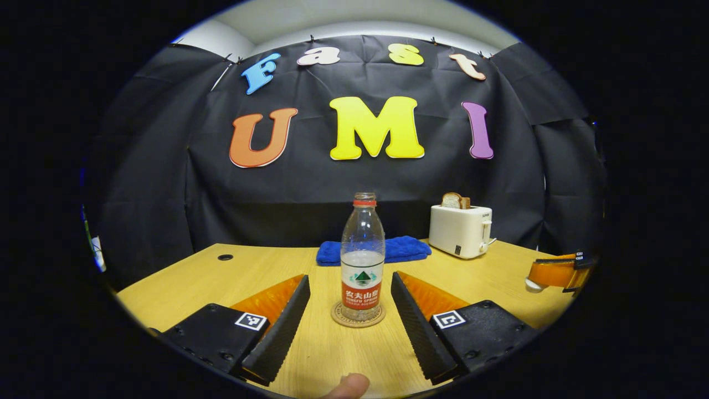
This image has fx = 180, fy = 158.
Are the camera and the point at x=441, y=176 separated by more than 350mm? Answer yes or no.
Yes.
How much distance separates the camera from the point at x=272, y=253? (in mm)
Maybe 479mm.
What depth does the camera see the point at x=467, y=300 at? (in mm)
Its depth is about 220mm.
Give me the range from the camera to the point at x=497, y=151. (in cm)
53.4cm from the camera.
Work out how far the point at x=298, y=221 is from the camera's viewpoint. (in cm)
The depth is 55.9cm.
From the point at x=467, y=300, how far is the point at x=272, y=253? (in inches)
The distance is about 20.7in.
